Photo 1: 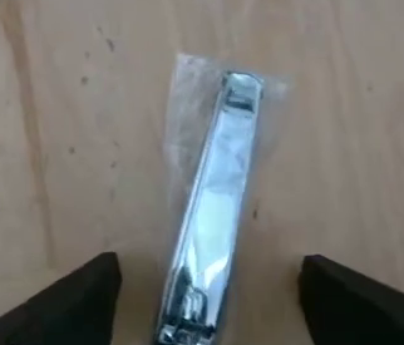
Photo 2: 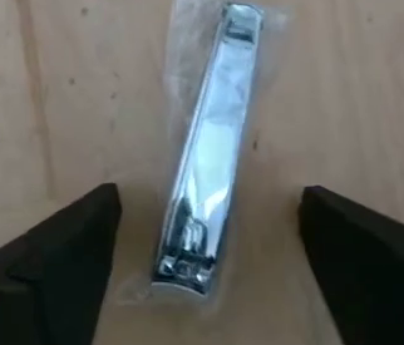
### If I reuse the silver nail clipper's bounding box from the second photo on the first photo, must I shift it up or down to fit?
down

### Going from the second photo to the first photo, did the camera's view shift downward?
no

